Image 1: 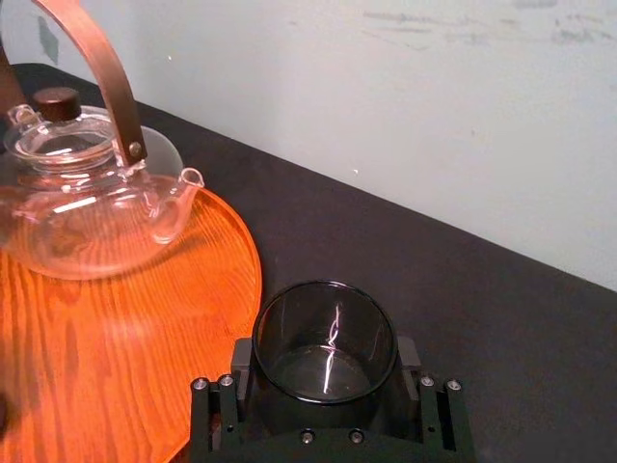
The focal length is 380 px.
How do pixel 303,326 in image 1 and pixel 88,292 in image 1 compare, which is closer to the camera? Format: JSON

{"result": "pixel 303,326 in image 1"}

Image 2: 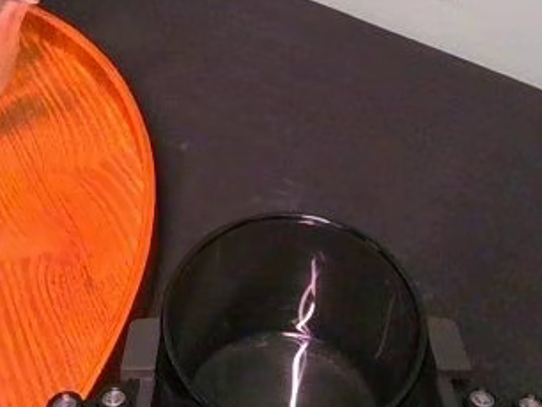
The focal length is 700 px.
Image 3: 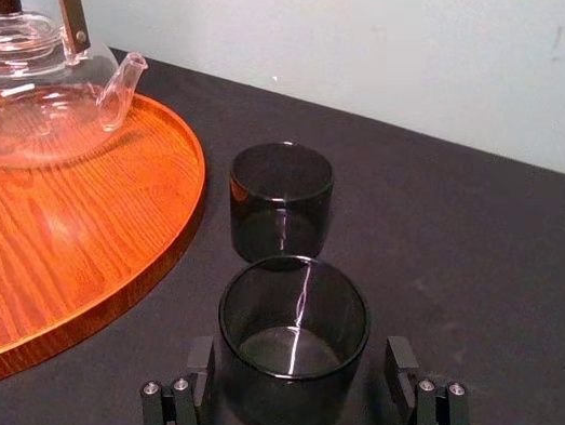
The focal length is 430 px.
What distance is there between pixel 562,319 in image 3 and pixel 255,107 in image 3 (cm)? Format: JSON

{"result_cm": 33.3}

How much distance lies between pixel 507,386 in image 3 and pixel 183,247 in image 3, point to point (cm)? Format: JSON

{"result_cm": 20.5}

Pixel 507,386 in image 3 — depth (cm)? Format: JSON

{"result_cm": 21.8}

